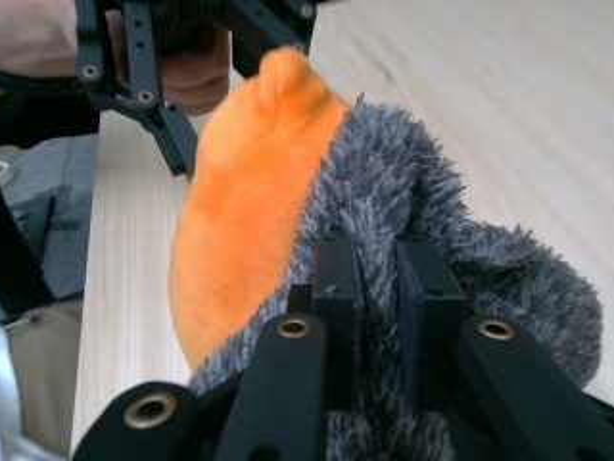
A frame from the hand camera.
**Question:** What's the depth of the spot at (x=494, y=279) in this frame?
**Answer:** 0.09 meters

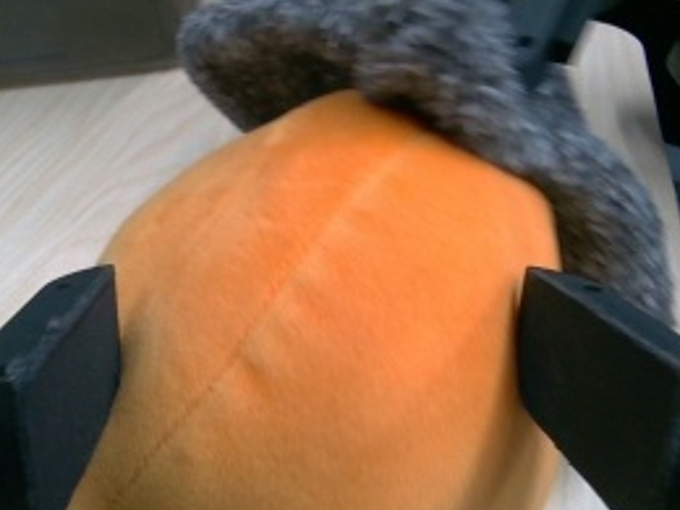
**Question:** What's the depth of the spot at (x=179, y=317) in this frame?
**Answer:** 0.09 meters

